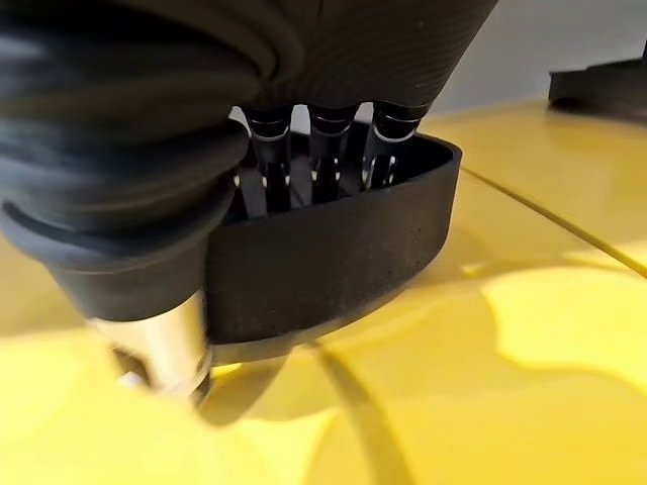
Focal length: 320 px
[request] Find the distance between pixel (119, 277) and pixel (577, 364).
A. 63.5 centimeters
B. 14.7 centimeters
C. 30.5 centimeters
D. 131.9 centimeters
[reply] B.
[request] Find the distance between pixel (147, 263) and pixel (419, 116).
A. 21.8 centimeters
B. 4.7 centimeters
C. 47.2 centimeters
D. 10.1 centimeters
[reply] D.
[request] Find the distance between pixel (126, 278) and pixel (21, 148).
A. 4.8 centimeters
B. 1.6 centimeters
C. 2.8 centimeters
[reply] C.
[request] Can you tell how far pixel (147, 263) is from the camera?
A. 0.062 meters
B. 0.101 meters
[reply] A.
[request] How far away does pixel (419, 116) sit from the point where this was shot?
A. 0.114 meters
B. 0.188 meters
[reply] A.
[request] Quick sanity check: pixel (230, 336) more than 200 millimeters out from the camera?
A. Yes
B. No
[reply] B.
